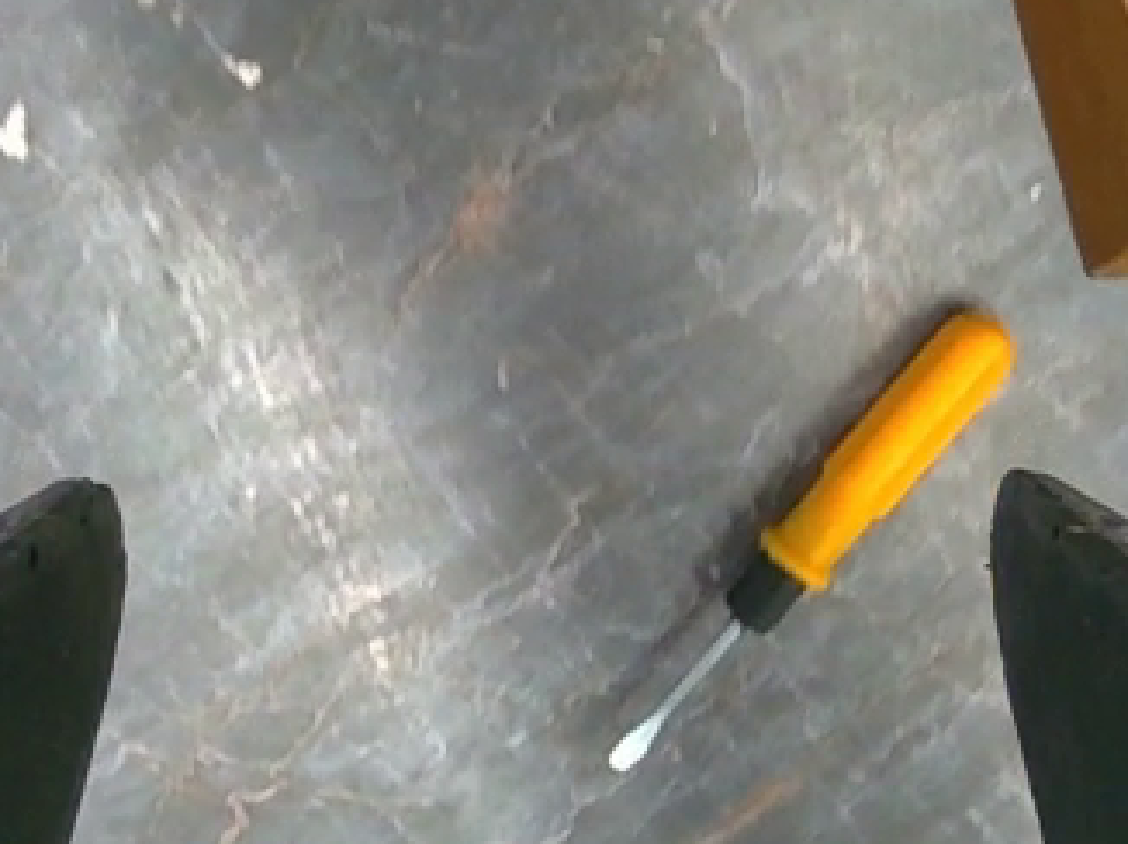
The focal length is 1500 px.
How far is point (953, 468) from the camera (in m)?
0.359
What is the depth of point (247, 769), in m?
0.349
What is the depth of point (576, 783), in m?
0.366
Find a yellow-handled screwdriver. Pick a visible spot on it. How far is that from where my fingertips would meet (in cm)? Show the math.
Where the fingertips would meet: pixel (550, 507), depth ≈ 14.9 cm
Yellow-handled screwdriver: pixel (949, 382), depth ≈ 33.7 cm
Forward = object depth − fingertip depth = 33.7 − 14.9 = 18.8 cm
Right of the fingertips ≈ 8.7 cm
Down from the fingertips ≈ -0.4 cm
Distance = √(forward² + right² + down²) = √(18.8² + 8.7² + (-0.4)²) = 20.7 cm
